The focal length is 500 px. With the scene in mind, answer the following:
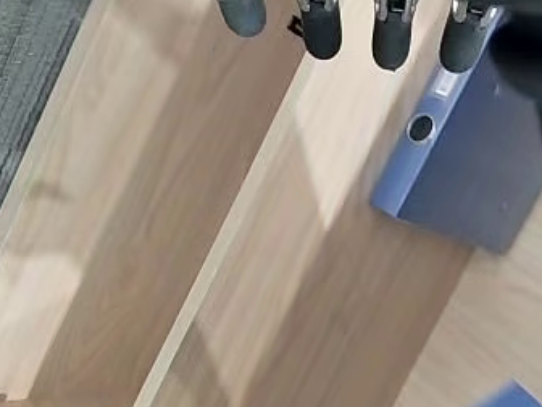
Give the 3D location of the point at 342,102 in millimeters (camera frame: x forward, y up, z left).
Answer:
(358, 73, -51)

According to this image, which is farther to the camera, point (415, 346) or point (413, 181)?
point (415, 346)

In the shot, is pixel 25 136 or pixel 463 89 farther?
pixel 25 136

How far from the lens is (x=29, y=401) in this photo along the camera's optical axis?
2.514ft

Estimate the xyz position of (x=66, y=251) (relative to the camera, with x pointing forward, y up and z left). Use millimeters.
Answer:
(726, -61, 264)

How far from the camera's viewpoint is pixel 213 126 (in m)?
0.75

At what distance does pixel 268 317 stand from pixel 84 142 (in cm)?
38.8

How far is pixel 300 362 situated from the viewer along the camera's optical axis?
1.501 feet

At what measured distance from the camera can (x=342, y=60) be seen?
34.4 cm

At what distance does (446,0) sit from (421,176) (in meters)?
0.14

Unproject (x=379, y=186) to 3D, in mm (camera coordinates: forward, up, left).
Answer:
(407, 14, -88)

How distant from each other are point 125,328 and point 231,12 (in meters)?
0.73

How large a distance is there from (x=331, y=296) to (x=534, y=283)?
239 millimetres

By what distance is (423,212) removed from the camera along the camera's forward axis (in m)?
0.40

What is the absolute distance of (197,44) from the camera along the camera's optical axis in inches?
27.06

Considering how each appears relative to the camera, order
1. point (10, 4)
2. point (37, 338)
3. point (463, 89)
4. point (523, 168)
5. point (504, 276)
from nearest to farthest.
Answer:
point (463, 89)
point (523, 168)
point (504, 276)
point (10, 4)
point (37, 338)

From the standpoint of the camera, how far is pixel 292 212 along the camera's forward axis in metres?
0.38

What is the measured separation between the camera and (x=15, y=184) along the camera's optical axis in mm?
691

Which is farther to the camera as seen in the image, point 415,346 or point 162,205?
point 162,205

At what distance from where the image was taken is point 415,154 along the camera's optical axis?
1.275 ft

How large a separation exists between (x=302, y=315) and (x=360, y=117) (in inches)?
6.90

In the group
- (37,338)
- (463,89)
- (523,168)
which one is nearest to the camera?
(463,89)

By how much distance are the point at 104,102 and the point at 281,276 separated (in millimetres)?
387
